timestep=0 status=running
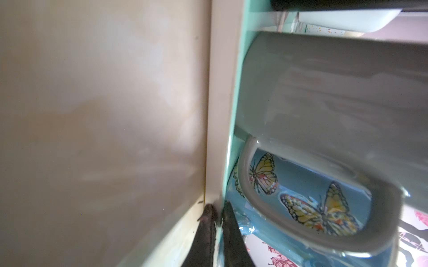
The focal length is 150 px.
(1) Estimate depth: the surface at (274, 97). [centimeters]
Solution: 7.8 cm, roughly.
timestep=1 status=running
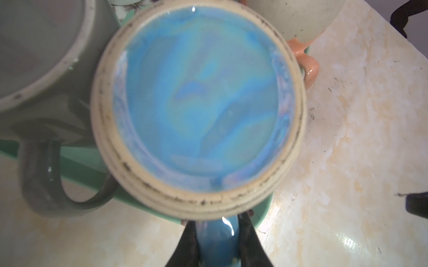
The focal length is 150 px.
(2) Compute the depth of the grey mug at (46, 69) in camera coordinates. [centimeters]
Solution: Around 4.9 cm.
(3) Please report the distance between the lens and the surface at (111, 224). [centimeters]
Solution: About 14.0 cm from the camera.
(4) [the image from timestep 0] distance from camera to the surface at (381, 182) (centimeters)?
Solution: Estimated at 6.5 cm.
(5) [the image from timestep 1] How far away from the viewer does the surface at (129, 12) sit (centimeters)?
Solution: Approximately 17.7 cm.
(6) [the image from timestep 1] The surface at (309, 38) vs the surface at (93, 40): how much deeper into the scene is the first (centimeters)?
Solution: It's 8.0 cm deeper.
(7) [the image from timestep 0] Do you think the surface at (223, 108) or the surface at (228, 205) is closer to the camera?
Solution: The surface at (223, 108) is closest.
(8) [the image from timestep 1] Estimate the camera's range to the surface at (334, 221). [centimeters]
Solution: Looks like 18.4 cm.
